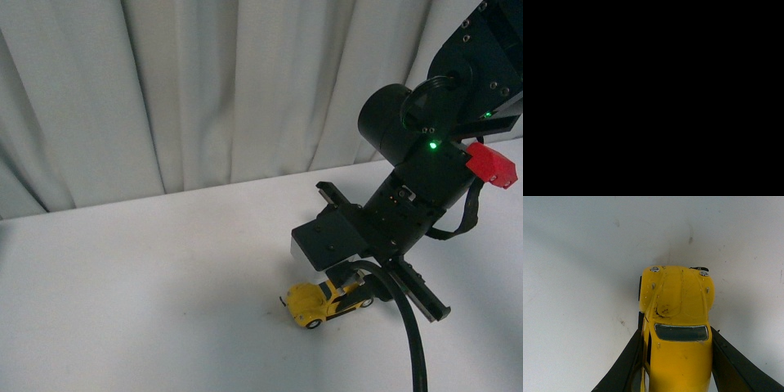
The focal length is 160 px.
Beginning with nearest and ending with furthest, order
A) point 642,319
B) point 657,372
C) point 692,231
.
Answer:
point 657,372 < point 642,319 < point 692,231

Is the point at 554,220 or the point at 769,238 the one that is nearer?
the point at 554,220

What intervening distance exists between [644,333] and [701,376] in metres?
0.034

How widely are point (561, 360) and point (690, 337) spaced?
8.8 centimetres

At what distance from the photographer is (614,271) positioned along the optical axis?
0.108 meters

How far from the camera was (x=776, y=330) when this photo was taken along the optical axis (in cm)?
13.0

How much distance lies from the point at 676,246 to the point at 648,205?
0.033m

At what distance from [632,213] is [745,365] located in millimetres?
107

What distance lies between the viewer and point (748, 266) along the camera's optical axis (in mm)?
124

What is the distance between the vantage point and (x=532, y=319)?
0.104m

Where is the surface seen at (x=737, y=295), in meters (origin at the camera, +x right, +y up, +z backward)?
(0.064, 0.000, -0.123)

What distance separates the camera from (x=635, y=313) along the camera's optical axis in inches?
4.36

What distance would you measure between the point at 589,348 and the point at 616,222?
8.6cm

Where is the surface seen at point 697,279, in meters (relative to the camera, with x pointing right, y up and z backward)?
(0.024, 0.009, -0.088)

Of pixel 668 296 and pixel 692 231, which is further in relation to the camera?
pixel 692 231

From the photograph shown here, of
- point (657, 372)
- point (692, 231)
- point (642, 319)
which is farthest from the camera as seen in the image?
point (692, 231)

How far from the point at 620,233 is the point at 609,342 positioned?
0.241ft

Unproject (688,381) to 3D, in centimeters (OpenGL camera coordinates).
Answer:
(1.6, -3.9, -7.4)

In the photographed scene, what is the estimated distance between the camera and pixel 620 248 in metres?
0.108

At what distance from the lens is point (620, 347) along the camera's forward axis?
0.111 metres

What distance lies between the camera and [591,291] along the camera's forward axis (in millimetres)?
106

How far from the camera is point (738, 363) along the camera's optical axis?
0.226ft

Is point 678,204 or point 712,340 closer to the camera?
point 712,340
